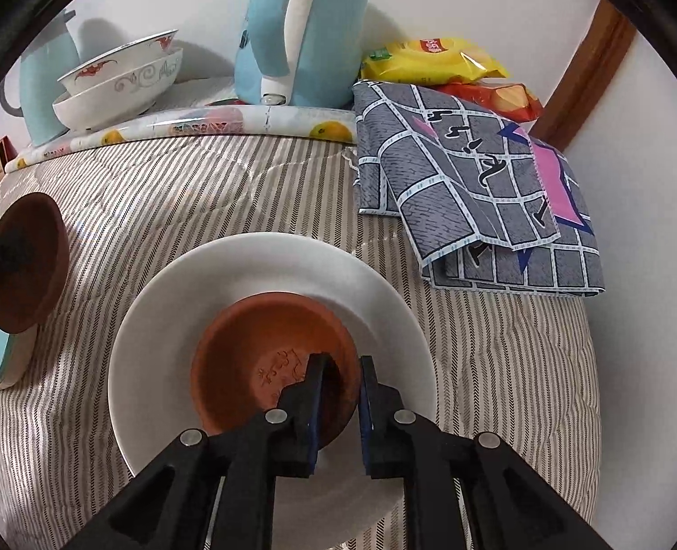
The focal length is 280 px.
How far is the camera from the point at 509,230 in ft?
0.627

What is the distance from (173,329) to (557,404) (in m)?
0.267

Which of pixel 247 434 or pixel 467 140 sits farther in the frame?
pixel 467 140

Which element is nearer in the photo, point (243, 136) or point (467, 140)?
point (467, 140)

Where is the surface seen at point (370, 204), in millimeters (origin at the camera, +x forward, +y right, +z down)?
(193, 23, -51)

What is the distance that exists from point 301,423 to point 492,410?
0.143 meters

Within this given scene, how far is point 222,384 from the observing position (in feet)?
0.324

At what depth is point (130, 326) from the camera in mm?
80

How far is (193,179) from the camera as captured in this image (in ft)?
0.649

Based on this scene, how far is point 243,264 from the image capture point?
110 millimetres

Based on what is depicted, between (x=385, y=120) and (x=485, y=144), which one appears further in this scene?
(x=485, y=144)

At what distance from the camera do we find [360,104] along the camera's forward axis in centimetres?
19.2

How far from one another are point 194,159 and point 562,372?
37.8 centimetres

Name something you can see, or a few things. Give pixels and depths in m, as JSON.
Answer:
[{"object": "folded grey cloth", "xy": [482, 180], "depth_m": 0.198}, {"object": "terracotta bowl", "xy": [263, 351], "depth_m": 0.111}, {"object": "striped quilt", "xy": [200, 190], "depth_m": 0.193}, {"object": "fruit-print mat", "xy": [209, 122], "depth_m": 0.213}]

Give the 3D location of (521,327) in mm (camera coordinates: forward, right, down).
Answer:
(184, 147, 40)

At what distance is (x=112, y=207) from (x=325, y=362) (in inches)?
8.78

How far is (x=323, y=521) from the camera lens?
0.070 metres

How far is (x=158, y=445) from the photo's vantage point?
7.2cm
